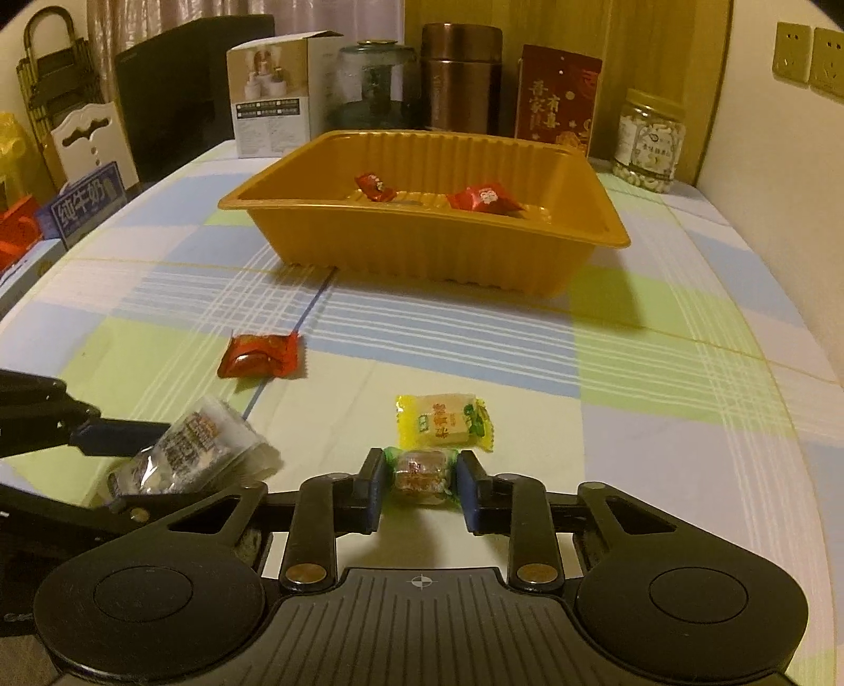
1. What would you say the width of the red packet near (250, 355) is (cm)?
Maybe 2.3 cm.
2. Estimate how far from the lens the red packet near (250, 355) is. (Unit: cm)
Looks like 20.1 cm.
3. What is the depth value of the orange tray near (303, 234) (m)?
It's roughly 0.253 m from the lens.
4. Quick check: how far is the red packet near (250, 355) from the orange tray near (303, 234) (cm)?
It's about 10.1 cm.
